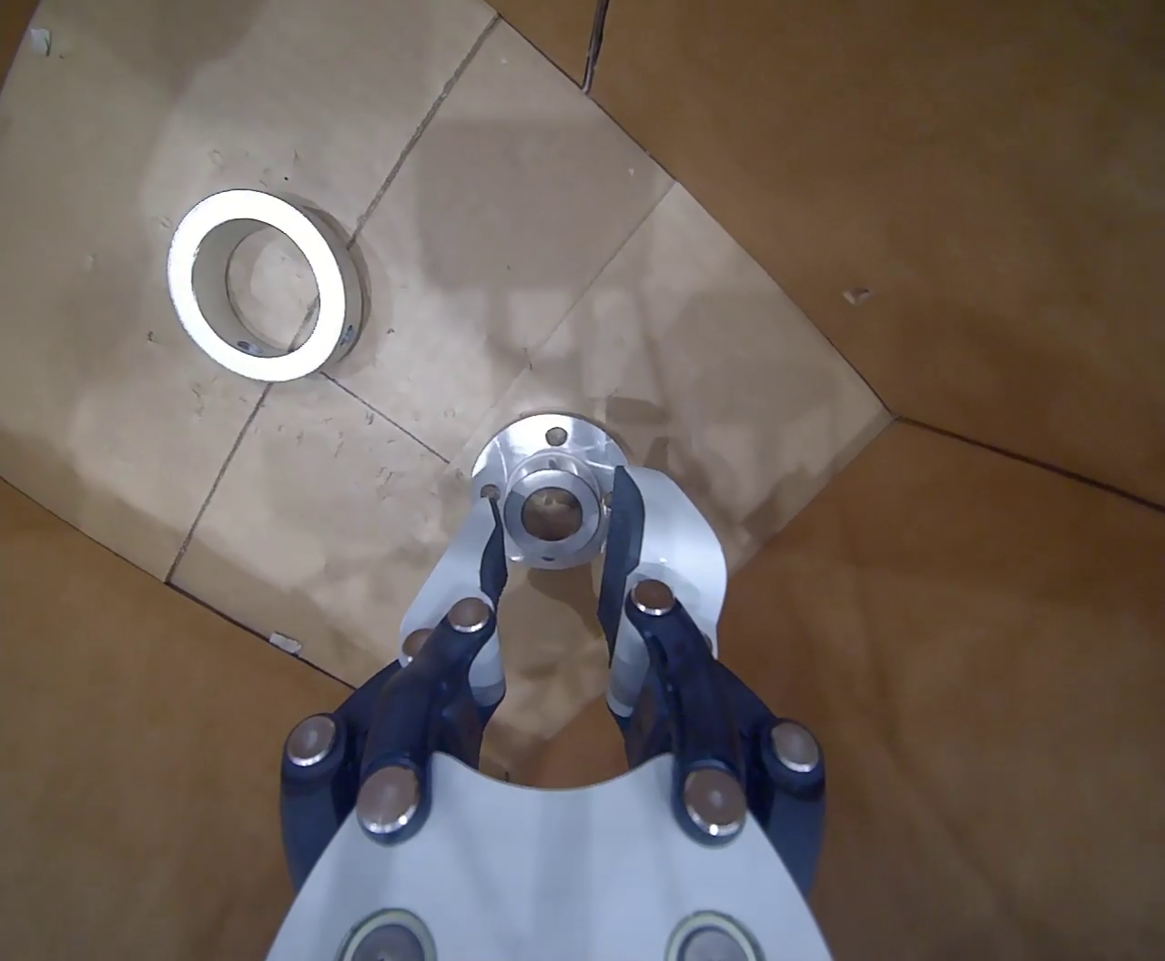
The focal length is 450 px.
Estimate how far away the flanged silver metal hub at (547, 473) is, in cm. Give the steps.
Physical size: about 5.4 cm
Edges: (521, 563), (565, 414)
Size in the image = sqrt((565 - 521)^2 + (563 - 414)^2) = 155 px
Distance = focal length * physical size / size in the image = 450 * 5.4 / 155 = 15.7 cm
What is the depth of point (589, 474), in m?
0.150
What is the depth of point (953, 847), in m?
0.082
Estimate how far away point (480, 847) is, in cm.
6.1
